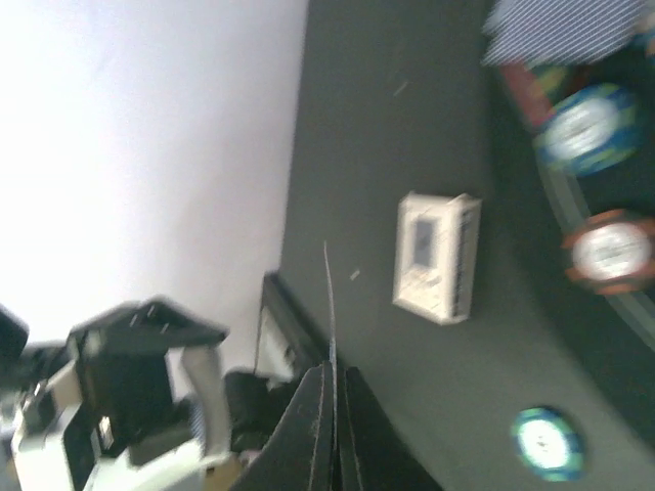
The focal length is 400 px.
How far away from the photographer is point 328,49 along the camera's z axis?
50.9 cm

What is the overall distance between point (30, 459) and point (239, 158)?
534mm

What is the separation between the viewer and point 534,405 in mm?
248

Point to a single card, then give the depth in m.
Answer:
[330, 292], 0.515 m

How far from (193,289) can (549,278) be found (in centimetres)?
62.7

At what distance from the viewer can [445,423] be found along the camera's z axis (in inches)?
12.78

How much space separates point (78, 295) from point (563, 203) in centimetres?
70.3

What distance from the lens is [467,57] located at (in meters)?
0.29

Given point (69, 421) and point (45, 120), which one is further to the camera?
point (45, 120)

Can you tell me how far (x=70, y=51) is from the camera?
1.756 ft

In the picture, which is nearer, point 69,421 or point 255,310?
point 69,421

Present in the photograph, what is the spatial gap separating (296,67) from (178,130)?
0.22 m

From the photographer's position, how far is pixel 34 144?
559 millimetres

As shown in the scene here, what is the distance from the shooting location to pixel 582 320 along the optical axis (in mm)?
219

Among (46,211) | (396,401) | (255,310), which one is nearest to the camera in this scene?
(396,401)

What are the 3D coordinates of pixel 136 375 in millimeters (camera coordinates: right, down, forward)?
(-135, 93, 287)

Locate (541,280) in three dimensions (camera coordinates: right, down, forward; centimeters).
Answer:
(13.3, 2.1, 24.2)

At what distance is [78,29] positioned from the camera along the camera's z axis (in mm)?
530
